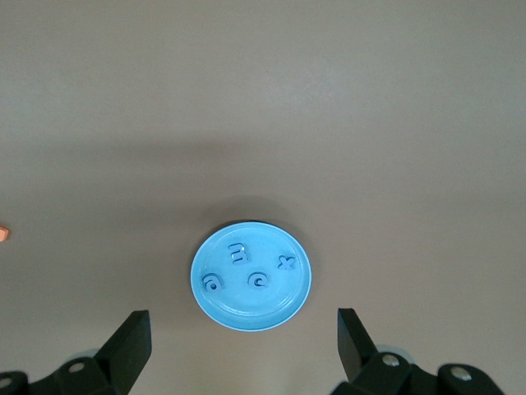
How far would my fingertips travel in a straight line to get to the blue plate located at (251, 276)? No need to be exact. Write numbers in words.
thirty-eight centimetres
